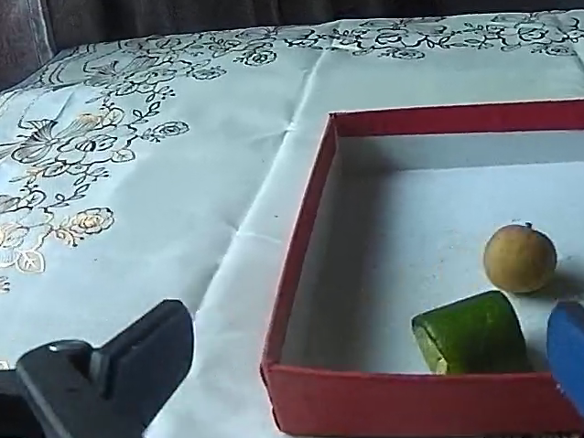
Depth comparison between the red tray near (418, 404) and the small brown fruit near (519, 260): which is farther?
small brown fruit
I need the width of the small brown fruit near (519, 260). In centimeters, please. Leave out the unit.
3.0
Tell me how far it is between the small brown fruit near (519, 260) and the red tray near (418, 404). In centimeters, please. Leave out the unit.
8.1
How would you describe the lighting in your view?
The light is soft and rather dim, with the top of the scene falling into darkness.
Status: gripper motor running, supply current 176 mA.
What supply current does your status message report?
The status message reports a supply current of 176 mA.
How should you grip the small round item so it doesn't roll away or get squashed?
Gently, from both sides, with light pressure.
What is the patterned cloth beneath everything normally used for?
It is normally used to cover and protect a table while making it look nice.
